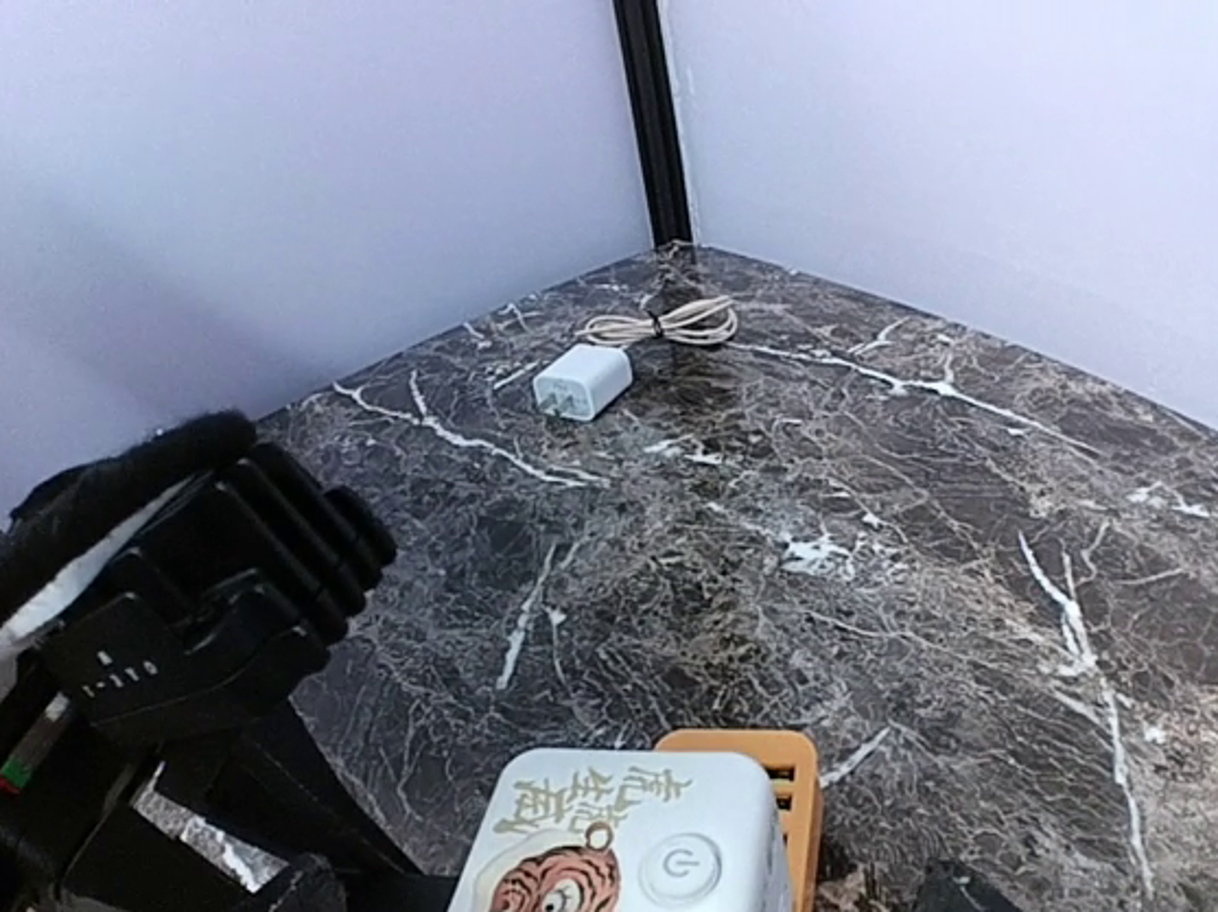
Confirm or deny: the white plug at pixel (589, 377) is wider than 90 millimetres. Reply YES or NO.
NO
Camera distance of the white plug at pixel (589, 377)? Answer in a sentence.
I'd estimate 420 millimetres.
